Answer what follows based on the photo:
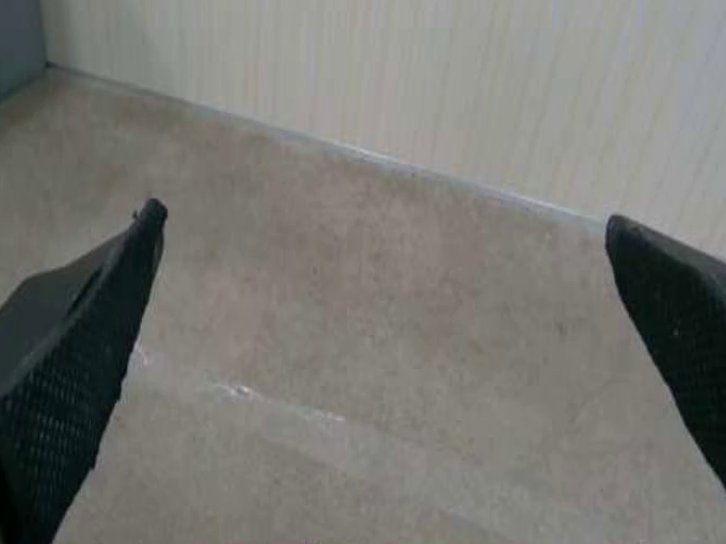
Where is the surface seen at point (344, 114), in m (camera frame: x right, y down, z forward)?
(-0.030, -0.187, 0.816)

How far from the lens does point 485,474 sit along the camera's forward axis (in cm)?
49.4

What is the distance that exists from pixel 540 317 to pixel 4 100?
2.732 feet

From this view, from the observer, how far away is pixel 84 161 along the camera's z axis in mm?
720

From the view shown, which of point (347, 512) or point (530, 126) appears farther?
point (530, 126)

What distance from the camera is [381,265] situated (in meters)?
0.672

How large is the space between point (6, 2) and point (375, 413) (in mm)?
716

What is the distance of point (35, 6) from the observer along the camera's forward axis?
812 millimetres

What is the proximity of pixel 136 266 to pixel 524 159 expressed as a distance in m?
0.756

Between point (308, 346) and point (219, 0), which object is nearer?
point (308, 346)

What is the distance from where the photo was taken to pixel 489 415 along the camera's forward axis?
541mm

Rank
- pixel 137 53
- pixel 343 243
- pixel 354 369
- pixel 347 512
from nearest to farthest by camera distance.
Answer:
pixel 347 512 → pixel 354 369 → pixel 343 243 → pixel 137 53

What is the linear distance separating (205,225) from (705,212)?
0.719m

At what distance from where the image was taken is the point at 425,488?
47.4cm

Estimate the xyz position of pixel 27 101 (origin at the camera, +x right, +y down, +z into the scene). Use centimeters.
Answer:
(-53.5, -20.3, 80.2)

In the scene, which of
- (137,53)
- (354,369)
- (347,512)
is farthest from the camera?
(137,53)

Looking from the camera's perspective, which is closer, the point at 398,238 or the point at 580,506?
the point at 580,506

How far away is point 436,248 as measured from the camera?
0.715 metres

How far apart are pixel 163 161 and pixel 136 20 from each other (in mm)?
206

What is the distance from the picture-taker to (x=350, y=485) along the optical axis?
46.3 cm

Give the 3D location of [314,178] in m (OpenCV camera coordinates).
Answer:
(-0.073, -0.106, 0.782)

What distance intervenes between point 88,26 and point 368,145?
488 mm

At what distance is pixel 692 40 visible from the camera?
0.688 meters
